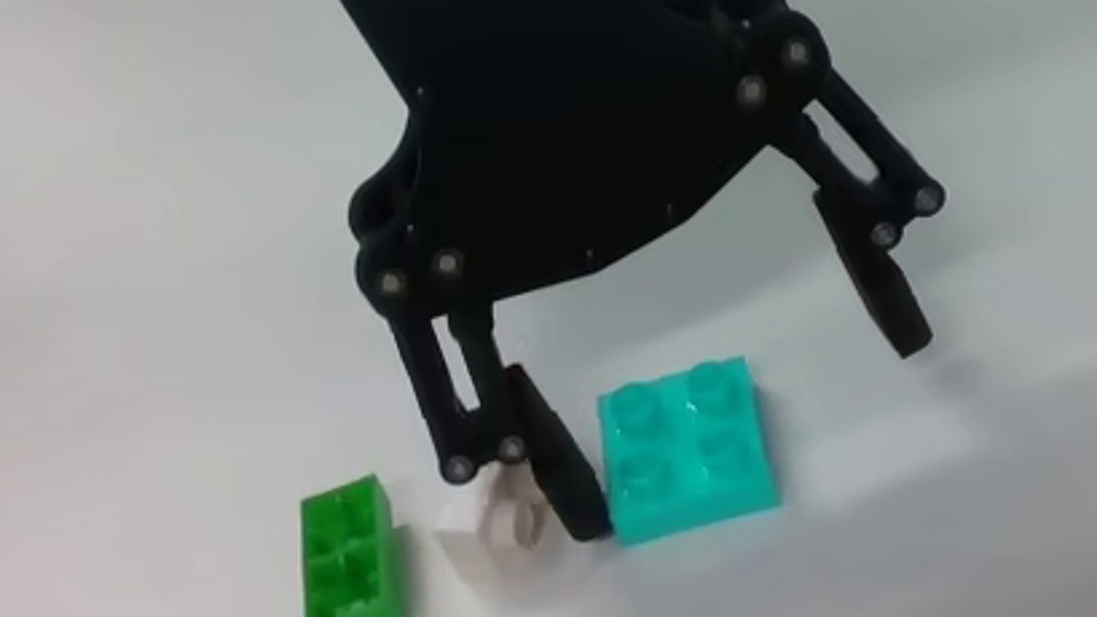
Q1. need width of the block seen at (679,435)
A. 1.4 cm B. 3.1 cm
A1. B. 3.1 cm

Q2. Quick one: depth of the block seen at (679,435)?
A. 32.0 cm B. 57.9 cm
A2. A. 32.0 cm

